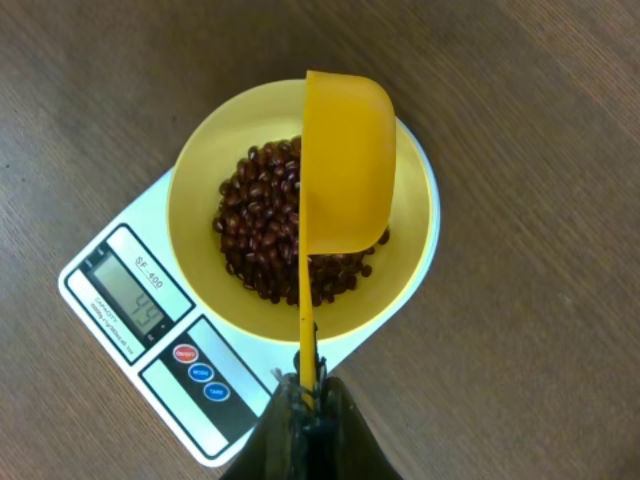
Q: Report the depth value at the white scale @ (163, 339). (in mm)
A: 256 millimetres
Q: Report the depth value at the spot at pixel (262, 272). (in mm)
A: 227 millimetres
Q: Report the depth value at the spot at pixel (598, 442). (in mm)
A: 262 millimetres
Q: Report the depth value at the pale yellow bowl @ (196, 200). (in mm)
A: 217 millimetres
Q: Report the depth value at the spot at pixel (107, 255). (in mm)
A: 260 millimetres
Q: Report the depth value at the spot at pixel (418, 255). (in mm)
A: 195 millimetres
